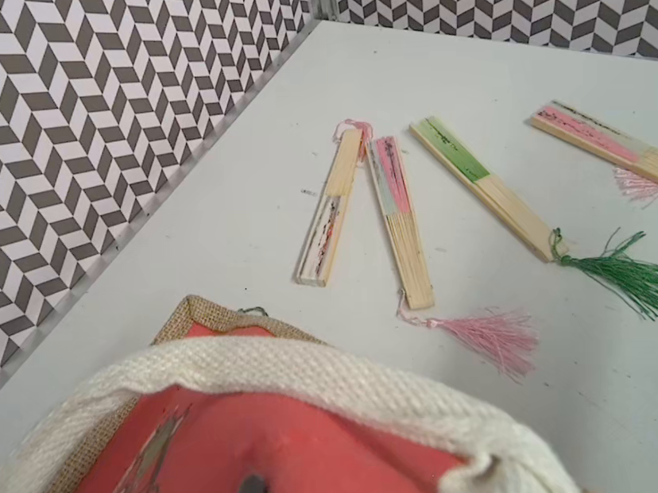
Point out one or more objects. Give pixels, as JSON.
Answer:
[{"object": "white rope handle", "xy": [265, 371]}]

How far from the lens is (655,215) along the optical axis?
1.692 feet

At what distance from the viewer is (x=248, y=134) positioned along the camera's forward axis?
2.162 feet

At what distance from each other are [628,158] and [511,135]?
10.3cm

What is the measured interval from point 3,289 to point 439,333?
1.348ft

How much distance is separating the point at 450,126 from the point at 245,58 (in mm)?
298

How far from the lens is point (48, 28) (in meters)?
0.45

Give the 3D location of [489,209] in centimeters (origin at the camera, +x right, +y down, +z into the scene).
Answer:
(14.9, -3.7, 54.3)

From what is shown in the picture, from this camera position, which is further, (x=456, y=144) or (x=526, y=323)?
(x=456, y=144)

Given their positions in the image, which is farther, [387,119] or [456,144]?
[387,119]

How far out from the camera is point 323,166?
606 mm

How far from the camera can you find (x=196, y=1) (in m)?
0.61

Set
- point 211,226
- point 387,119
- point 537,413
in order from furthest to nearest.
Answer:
point 387,119 → point 211,226 → point 537,413

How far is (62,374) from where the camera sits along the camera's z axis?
19.28 inches

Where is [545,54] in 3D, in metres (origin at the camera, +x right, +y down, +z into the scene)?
(0.251, -0.218, 0.664)

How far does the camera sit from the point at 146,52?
56.5cm

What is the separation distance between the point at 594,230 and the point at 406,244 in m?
0.16

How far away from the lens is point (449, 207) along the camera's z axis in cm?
54.9
